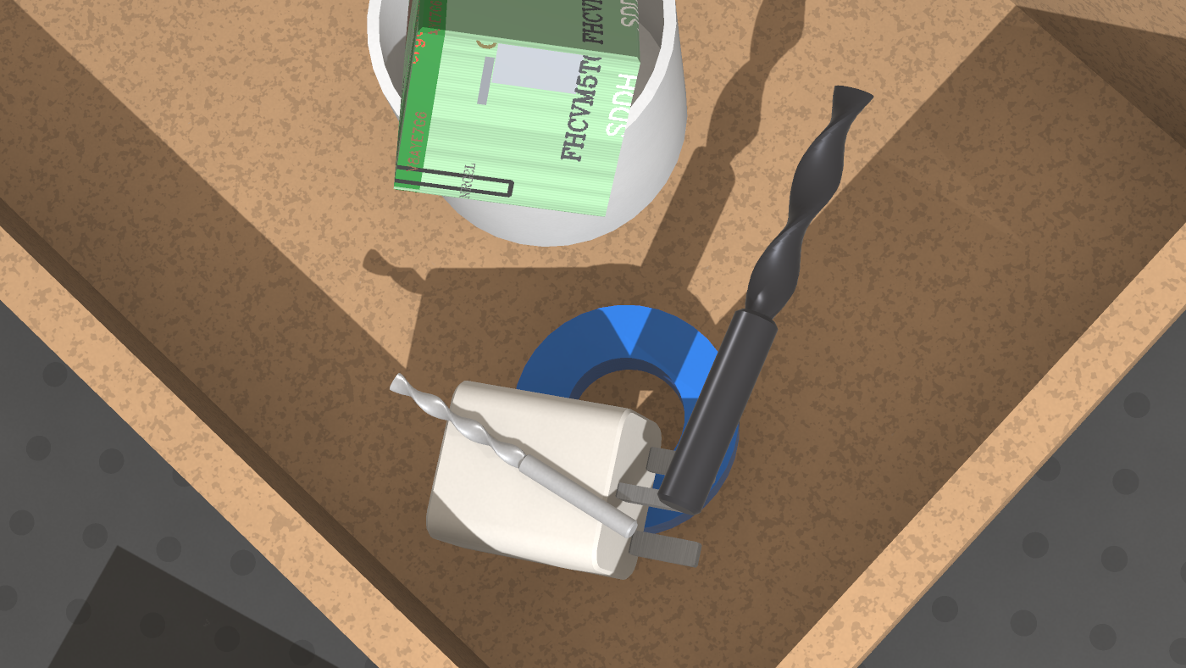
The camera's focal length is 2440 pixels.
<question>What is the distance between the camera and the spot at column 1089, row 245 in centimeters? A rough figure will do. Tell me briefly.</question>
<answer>It's about 67 centimetres away.</answer>
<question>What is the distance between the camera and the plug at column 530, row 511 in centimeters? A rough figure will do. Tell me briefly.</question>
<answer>It's about 61 centimetres away.</answer>
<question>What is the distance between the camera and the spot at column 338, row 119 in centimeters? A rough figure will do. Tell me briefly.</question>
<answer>It's about 70 centimetres away.</answer>
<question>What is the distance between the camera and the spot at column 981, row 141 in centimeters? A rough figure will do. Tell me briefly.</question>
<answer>It's about 68 centimetres away.</answer>
